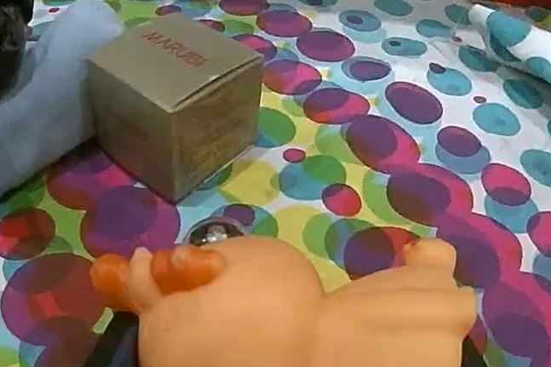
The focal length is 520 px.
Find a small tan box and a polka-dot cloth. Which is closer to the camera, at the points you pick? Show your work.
Small tan box: pixel (172, 88), depth ≈ 15.4 cm
Polka-dot cloth: pixel (347, 162), depth ≈ 20.1 cm
Comparison: 15.4 < 20.1
Answer: small tan box
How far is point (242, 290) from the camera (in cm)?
9.8
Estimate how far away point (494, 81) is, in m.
0.255
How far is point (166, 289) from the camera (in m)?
0.102
